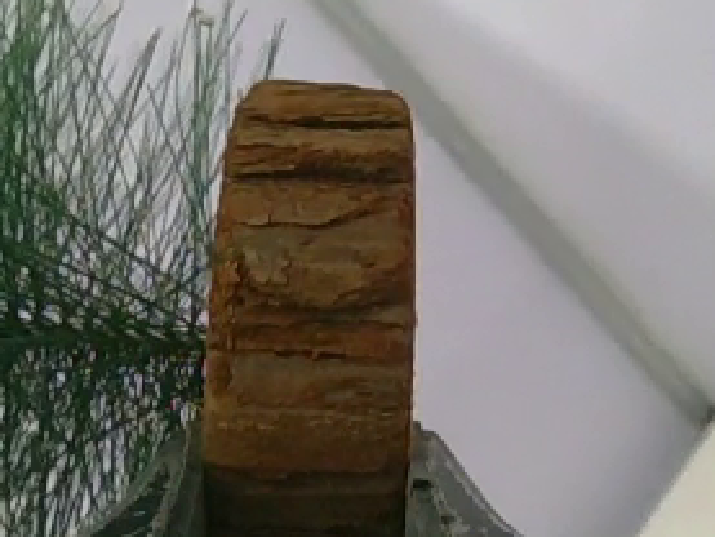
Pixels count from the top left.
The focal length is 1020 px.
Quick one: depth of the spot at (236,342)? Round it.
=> roughly 5 inches
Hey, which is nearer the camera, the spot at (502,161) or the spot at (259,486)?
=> the spot at (259,486)
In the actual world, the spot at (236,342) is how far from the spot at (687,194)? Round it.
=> roughly 38 inches
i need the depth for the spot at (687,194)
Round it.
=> roughly 40 inches
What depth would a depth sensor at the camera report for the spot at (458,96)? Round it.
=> roughly 45 inches
